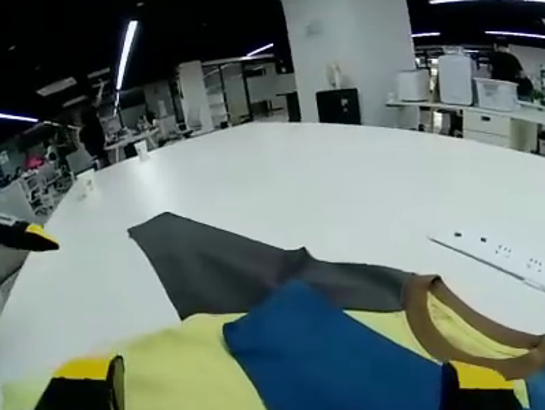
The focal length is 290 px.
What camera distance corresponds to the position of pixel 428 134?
75.3 cm

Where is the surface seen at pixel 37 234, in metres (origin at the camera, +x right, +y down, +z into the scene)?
(-0.261, 0.027, 0.241)

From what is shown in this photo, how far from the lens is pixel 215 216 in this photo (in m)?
0.461

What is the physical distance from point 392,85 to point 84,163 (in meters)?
5.071

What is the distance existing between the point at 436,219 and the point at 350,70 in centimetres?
247.9

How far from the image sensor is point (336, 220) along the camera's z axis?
1.231 ft

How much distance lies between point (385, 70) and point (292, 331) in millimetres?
2917

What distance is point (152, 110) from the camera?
5205 mm

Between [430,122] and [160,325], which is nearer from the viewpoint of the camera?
[160,325]

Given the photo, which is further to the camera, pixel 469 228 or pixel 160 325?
pixel 469 228

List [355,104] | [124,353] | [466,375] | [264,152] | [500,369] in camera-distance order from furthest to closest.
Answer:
[355,104]
[264,152]
[124,353]
[500,369]
[466,375]

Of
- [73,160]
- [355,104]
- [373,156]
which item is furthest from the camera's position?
[73,160]

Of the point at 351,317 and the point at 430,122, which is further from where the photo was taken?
the point at 430,122

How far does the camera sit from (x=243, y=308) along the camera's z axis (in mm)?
243

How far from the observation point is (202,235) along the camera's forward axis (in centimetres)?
39.7

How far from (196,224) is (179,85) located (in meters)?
5.495

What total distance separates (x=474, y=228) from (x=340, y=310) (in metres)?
0.215

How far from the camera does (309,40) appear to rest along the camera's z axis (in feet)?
8.845

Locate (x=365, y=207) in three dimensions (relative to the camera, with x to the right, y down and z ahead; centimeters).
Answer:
(13.3, 0.2, 39.8)

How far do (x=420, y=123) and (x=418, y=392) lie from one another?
2912 mm

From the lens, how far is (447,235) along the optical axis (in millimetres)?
292

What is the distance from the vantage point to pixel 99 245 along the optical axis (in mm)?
442

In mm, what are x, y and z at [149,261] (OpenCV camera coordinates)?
(-165, 74, 356)
